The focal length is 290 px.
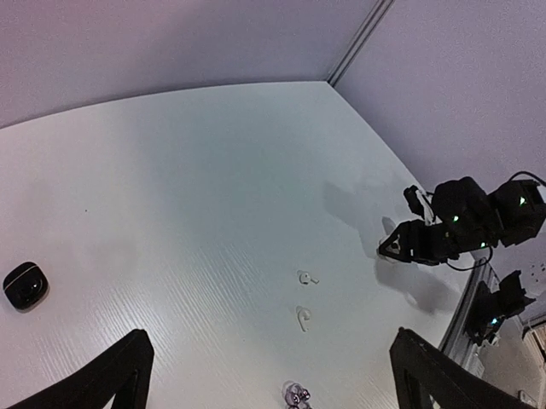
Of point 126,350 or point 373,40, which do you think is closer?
point 126,350

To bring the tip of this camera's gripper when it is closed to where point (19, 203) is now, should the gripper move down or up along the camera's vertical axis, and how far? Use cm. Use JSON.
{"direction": "up", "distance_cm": 4.9}

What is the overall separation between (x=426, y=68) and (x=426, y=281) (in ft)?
1.84

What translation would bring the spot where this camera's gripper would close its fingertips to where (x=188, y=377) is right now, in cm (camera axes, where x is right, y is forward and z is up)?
(-9.1, 17.9, -14.4)

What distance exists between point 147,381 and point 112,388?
25 mm

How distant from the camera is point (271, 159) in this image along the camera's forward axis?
20.70 inches

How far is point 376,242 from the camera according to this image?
522mm

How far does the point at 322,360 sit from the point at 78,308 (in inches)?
12.34

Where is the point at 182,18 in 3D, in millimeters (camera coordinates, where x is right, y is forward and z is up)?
(-148, 403, 304)

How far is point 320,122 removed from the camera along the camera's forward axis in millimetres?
677

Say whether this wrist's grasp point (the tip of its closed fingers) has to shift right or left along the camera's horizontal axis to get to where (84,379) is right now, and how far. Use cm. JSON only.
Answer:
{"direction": "left", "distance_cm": 5.1}

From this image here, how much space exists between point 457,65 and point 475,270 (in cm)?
55.3

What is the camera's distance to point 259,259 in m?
0.40

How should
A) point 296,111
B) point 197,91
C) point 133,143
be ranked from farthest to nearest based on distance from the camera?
point 296,111
point 197,91
point 133,143

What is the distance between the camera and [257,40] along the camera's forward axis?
55.6 cm

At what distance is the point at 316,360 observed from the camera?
0.34 meters

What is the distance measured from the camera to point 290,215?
469 mm

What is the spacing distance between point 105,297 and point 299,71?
71.6cm

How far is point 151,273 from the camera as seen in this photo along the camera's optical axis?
12.72 inches

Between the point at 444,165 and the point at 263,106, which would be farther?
the point at 444,165

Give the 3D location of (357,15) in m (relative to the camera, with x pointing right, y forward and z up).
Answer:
(0.239, 0.668, 0.511)

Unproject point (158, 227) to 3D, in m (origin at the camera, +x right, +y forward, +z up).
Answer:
(-0.147, 0.360, -0.036)

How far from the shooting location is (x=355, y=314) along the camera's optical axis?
410 mm

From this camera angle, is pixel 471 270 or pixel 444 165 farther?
pixel 444 165

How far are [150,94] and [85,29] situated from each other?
0.20 m

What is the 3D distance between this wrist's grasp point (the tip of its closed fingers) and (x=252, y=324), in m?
0.27

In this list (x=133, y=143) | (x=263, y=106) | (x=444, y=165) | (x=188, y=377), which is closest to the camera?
(x=188, y=377)
